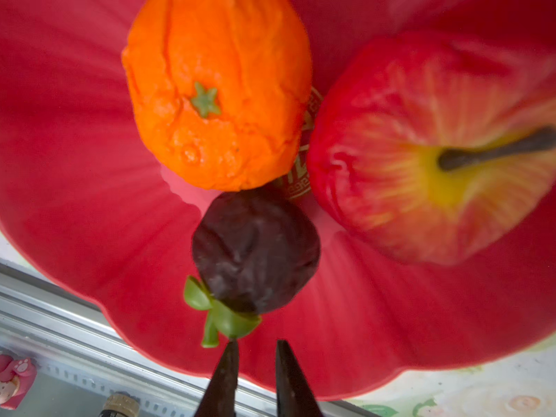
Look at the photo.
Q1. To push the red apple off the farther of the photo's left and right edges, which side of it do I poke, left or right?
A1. right

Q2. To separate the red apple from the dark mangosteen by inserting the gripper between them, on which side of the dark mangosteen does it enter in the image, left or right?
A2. right

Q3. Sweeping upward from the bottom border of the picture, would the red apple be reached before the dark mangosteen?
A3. no

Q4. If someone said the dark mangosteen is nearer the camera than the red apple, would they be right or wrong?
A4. wrong

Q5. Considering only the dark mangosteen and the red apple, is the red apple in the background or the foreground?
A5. the foreground

